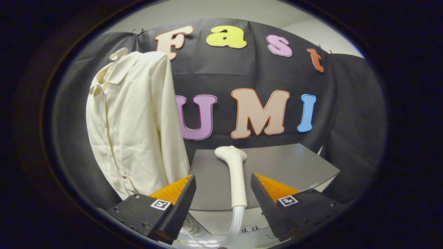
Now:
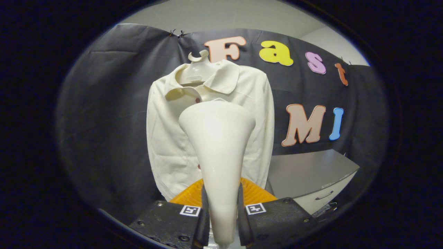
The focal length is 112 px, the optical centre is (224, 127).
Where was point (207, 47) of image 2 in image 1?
[157, 40]
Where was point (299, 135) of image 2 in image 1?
[254, 125]
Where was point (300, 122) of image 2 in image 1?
[253, 110]
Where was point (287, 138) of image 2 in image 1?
[237, 128]
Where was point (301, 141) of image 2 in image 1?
[257, 132]
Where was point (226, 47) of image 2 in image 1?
[173, 37]
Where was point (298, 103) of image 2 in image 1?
[249, 87]
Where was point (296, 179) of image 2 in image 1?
[218, 186]
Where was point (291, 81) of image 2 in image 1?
[241, 63]
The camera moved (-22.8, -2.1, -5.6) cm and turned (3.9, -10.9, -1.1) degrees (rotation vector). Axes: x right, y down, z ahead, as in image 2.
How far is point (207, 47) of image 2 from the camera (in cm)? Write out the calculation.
Same point in image 1: (157, 40)
Lens distortion: too large to triangulate
Estimated depth ≈ 56.3 cm
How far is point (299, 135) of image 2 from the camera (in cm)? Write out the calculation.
Same point in image 1: (254, 125)
Lens distortion: too large to triangulate
Estimated depth ≈ 60.1 cm
